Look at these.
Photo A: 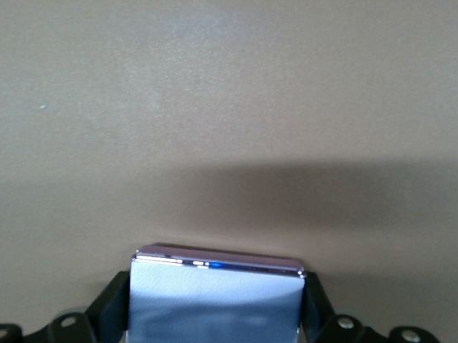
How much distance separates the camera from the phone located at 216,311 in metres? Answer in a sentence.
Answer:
The distance from the camera to the phone located at 216,311 is 0.13 metres.
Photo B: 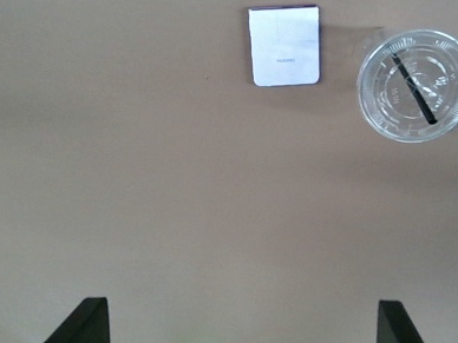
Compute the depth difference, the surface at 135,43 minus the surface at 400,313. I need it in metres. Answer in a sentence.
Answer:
Seen from the camera, the surface at 135,43 lies further off than the surface at 400,313 by about 0.39 metres.
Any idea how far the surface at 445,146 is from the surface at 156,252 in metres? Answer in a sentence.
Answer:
Measured point to point, the surface at 445,146 and the surface at 156,252 are 0.40 metres apart.
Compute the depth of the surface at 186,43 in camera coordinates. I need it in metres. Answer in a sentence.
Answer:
The estimated depth of the surface at 186,43 from the camera is 0.51 metres.
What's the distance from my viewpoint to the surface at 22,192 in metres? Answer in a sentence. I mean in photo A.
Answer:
Relative to the camera, the surface at 22,192 sits at a depth of 0.16 metres.
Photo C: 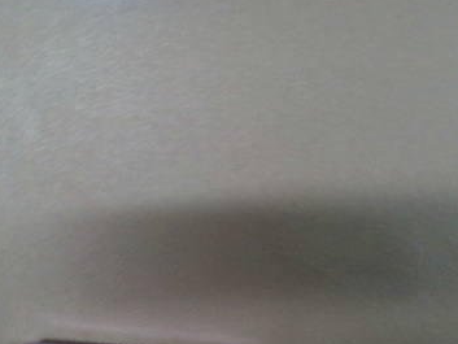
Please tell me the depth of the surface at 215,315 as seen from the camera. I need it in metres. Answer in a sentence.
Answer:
In this image, the depth of the surface at 215,315 is roughly 0.15 metres.
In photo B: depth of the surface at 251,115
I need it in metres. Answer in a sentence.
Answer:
The photo places the surface at 251,115 at a depth of 0.54 metres.
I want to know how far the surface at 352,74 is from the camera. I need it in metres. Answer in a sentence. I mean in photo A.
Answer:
The photo places the surface at 352,74 at a depth of 0.14 metres.
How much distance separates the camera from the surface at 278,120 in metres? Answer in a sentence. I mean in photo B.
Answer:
Seen from the camera, the surface at 278,120 lies at a depth of 0.54 metres.
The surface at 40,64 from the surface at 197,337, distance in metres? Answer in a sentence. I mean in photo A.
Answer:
The 3D distance between the surface at 40,64 and the surface at 197,337 comes to 0.14 metres.
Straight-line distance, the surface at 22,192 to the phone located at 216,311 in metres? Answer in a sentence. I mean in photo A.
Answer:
The distance separating the surface at 22,192 and the phone located at 216,311 is roughly 0.11 metres.
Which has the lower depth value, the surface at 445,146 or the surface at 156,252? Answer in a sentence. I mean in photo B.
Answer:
In the depth comparison of the surface at 445,146 and the surface at 156,252, the closer one is the surface at 445,146.
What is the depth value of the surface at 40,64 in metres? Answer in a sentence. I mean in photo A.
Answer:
Seen from the camera, the surface at 40,64 lies at a depth of 0.15 metres.
